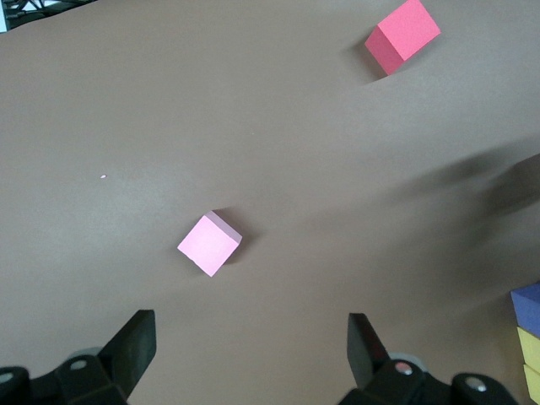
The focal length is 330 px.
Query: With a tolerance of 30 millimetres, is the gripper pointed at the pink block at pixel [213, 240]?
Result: no
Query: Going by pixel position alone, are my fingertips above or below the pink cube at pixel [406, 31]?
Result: below
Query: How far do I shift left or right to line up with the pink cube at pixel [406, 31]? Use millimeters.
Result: right by 183 millimetres
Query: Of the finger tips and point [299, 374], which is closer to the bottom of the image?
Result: point [299, 374]
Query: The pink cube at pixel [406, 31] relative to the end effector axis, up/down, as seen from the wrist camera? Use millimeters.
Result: up by 265 millimetres
